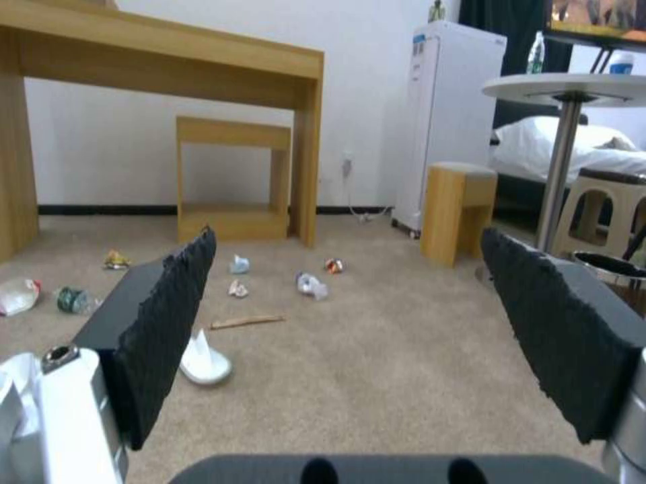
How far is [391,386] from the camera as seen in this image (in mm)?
879

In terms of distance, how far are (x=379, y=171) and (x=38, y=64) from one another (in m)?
2.045

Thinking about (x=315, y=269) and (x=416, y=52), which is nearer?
(x=315, y=269)

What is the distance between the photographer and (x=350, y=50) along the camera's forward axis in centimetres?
227.2

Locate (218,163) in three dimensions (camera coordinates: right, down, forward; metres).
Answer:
(-0.688, -0.381, 2.085)

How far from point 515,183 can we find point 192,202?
250.5cm

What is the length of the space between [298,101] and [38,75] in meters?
1.227

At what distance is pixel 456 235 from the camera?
168.2 centimetres

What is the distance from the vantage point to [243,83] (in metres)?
1.773

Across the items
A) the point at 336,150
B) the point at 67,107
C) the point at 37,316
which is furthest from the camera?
the point at 336,150

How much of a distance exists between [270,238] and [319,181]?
69.5cm

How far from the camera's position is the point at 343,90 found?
2.314m

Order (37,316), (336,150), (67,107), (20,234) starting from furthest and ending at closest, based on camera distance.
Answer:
(336,150) > (67,107) > (20,234) > (37,316)

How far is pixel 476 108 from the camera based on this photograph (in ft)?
6.682

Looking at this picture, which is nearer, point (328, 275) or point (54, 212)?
point (328, 275)

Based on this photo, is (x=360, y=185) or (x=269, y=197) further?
(x=360, y=185)

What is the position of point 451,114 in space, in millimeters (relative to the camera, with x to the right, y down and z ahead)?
(780, -587, 1985)

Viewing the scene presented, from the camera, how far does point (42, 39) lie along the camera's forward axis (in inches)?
55.99

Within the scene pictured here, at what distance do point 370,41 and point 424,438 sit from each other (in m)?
2.115

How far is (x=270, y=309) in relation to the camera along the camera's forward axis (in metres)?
1.158

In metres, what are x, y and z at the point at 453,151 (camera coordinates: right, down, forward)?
(0.816, -0.429, 2.048)

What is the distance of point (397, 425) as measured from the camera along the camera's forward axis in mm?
764

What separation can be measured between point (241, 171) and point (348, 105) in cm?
84.8
